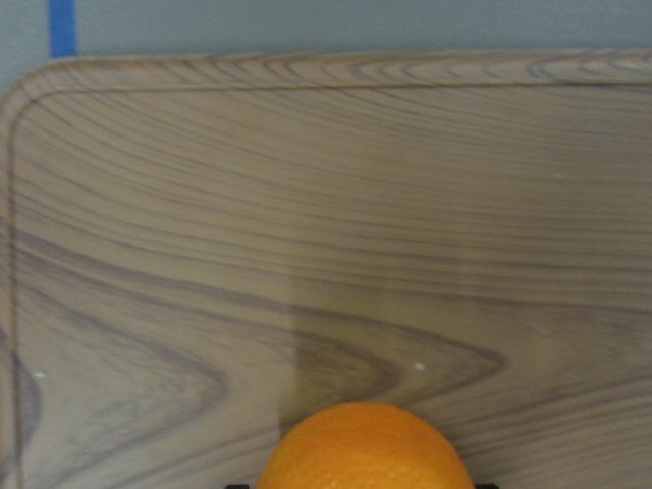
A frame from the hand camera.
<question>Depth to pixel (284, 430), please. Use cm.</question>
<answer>I'd say 16.6cm.</answer>
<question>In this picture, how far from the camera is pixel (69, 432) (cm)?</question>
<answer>Roughly 16.6cm from the viewpoint.</answer>
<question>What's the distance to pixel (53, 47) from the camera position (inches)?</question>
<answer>Estimated at 6.6in.</answer>
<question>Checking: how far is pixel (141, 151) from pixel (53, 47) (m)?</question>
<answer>Looks like 0.053m.</answer>
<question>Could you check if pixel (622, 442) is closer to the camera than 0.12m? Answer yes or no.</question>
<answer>No.</answer>
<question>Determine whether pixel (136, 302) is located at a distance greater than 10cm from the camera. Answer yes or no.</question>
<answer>Yes.</answer>
